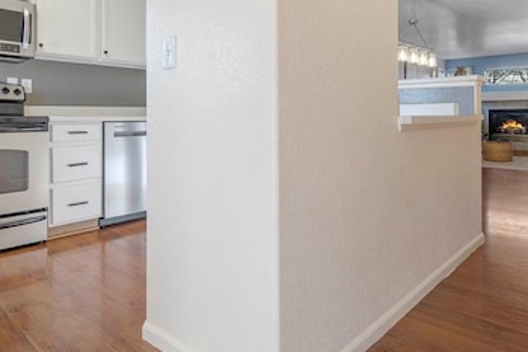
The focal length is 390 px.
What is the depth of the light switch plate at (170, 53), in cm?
150.6
